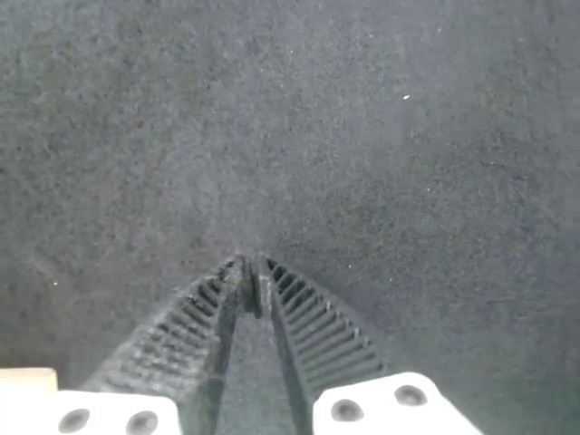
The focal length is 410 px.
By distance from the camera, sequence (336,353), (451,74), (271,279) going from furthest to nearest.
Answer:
(451,74) > (271,279) > (336,353)

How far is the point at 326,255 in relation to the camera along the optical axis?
137 mm

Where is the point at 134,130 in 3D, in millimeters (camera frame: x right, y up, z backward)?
(-50, 27, -138)

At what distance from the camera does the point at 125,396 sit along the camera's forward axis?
0.245 ft

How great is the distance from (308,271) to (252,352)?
32 mm

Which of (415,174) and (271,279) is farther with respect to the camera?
(415,174)

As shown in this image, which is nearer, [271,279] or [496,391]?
[271,279]

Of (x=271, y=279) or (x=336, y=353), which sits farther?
(x=271, y=279)

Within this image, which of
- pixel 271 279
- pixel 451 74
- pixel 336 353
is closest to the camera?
pixel 336 353

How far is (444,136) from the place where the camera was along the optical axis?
13.5cm

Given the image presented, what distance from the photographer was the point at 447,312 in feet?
0.450

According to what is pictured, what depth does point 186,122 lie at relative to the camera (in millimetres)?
137

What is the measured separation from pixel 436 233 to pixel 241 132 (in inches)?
2.86

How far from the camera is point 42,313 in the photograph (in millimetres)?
141

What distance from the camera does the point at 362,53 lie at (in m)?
0.136

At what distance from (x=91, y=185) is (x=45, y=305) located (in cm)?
4.4

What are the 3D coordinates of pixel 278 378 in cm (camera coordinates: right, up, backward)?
(-0.2, -5.5, -13.6)

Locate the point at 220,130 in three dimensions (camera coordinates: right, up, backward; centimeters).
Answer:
(-2.1, 2.7, -13.7)

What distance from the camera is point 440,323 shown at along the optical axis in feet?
0.451

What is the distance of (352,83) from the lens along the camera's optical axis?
0.136m

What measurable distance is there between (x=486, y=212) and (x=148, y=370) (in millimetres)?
112

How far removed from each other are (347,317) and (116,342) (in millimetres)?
85

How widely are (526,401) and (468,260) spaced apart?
51 mm
